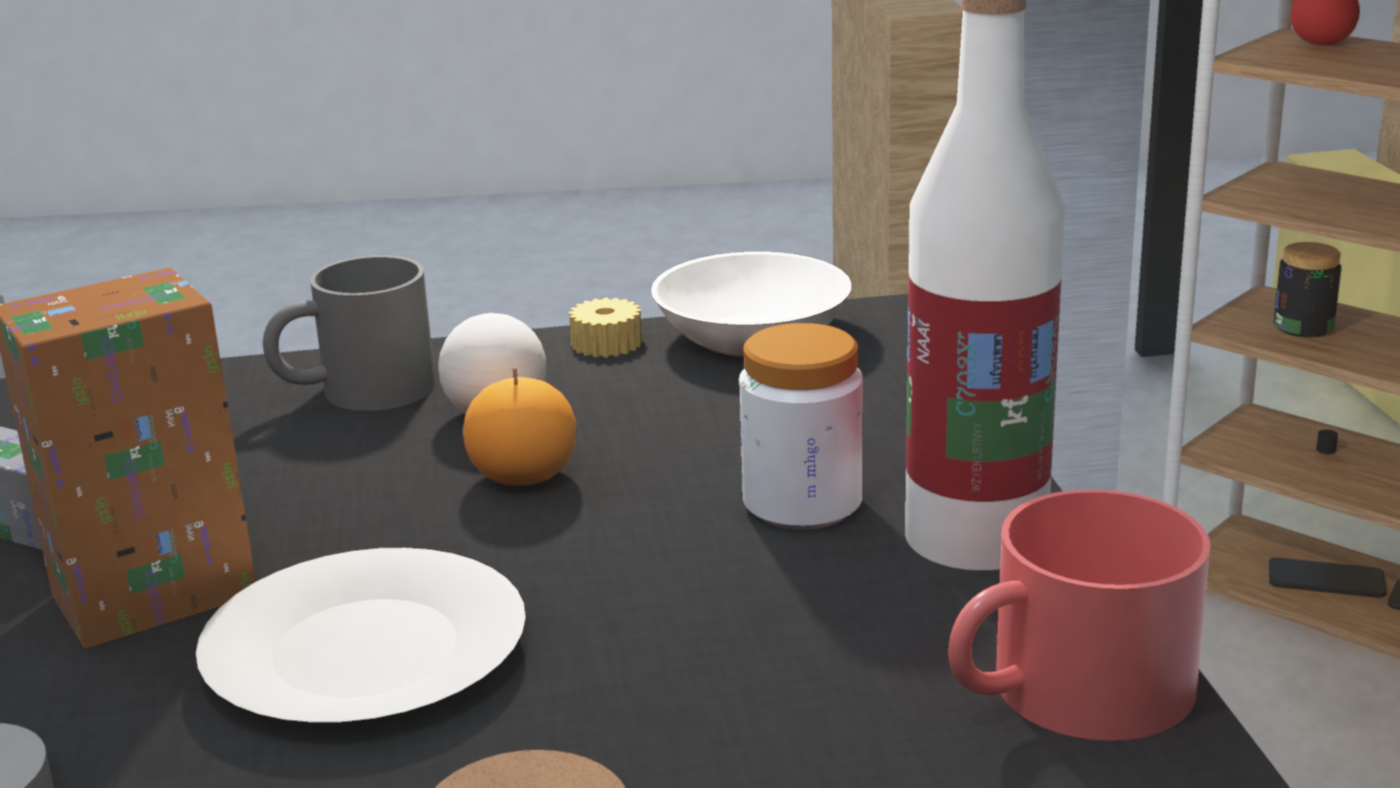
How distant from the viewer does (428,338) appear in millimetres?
1150

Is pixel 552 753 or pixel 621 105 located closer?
pixel 552 753

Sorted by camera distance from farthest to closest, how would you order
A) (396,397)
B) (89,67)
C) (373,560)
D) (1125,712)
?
(89,67)
(396,397)
(373,560)
(1125,712)

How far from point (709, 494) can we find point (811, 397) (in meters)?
0.11

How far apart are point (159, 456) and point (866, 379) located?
46.7cm

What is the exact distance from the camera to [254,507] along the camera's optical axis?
1.02 m

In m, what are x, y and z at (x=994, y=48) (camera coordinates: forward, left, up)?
(0.838, -0.138, 0.162)

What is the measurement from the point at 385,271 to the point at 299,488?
0.621ft

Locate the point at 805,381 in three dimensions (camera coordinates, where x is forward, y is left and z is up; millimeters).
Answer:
(934, -55, 7)

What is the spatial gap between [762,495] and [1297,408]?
2.30 meters

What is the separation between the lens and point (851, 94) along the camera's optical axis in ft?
11.12

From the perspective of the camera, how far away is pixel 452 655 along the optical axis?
86.2cm

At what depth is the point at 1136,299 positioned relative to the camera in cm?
353.0

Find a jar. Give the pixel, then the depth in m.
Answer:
(801, 425), 0.941 m

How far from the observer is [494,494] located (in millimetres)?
1025

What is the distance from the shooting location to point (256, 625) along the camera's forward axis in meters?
0.88

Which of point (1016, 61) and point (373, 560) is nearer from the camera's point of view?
point (1016, 61)

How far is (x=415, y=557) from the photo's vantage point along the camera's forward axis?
36.73 inches

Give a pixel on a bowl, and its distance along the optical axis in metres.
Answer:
[748,296], 1.259 metres
